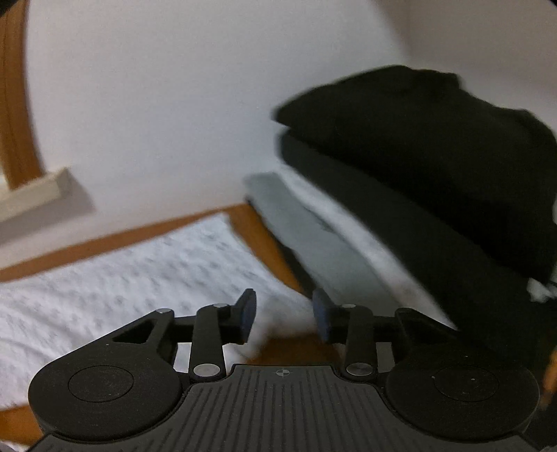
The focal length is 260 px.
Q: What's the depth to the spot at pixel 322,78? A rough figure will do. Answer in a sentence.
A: In camera coordinates, the spot at pixel 322,78 has a depth of 34 cm.
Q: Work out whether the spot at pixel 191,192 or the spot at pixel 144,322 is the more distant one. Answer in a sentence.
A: Between the spot at pixel 191,192 and the spot at pixel 144,322, the one lying at greater depth is the spot at pixel 191,192.
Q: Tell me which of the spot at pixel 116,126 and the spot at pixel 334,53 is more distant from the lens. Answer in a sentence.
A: Between the spot at pixel 116,126 and the spot at pixel 334,53, the object deeper in the scene is the spot at pixel 334,53.
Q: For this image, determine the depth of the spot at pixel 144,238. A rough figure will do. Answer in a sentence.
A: The camera sees the spot at pixel 144,238 at a depth of 30 cm.
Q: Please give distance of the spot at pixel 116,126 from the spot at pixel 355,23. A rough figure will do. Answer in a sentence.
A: Going straight from the spot at pixel 116,126 to the spot at pixel 355,23 covers 38 cm.
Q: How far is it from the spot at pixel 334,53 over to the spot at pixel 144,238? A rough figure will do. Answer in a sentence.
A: Measured point to point, the spot at pixel 334,53 and the spot at pixel 144,238 are 37 cm apart.
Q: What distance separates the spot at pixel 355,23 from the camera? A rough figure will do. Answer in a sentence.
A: Looking through the camera, the spot at pixel 355,23 is about 31 cm away.
